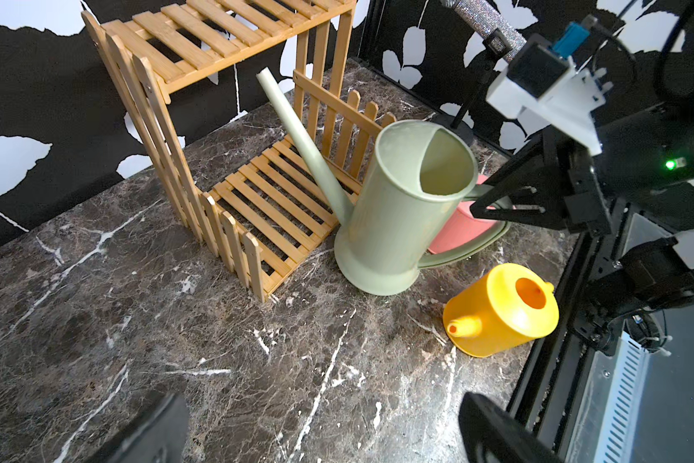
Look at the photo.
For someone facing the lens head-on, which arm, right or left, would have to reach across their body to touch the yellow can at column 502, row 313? right
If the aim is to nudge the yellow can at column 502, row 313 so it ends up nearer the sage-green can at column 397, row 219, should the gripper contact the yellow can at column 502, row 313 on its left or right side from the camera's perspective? right
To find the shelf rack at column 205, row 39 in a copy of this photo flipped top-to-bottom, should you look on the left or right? left
